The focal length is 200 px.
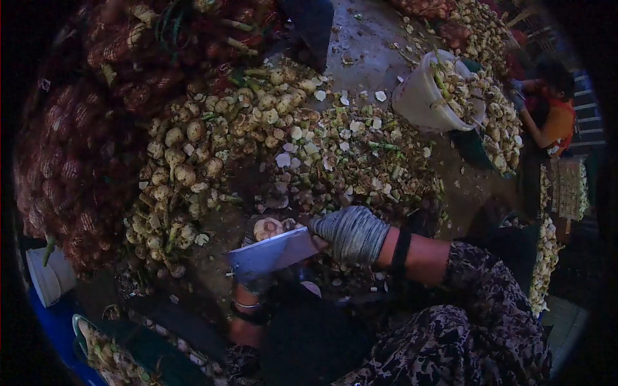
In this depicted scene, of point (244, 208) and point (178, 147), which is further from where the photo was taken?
point (244, 208)

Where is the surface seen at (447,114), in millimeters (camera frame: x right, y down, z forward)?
(363, -218, 397)

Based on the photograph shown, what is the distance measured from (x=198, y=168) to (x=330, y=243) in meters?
0.398

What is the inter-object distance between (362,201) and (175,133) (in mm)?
545

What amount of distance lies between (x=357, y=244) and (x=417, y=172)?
44.5cm

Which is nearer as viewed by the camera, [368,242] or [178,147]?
[368,242]

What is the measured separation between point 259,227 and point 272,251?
0.044m

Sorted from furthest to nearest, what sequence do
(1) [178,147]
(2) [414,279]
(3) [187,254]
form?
1. (3) [187,254]
2. (1) [178,147]
3. (2) [414,279]

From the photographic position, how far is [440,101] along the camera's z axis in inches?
15.04

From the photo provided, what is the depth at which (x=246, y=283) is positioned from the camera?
274 millimetres

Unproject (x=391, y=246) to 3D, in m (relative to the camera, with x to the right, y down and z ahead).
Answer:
(0.124, 0.076, 0.281)

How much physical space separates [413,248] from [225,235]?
20.10 inches

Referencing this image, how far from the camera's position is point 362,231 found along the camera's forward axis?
0.290 m

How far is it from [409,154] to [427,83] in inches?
10.26

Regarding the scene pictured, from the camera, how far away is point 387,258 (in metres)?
0.278

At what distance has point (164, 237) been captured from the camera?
0.458 meters

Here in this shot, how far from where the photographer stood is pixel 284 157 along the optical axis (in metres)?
0.552

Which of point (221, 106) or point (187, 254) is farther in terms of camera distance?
point (187, 254)

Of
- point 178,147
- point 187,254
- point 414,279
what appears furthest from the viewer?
point 187,254

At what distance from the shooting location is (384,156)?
56.3cm

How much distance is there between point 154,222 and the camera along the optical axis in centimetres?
43.8

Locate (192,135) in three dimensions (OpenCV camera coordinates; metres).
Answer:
(-0.298, -0.155, 0.421)

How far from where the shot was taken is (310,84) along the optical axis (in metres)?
0.535
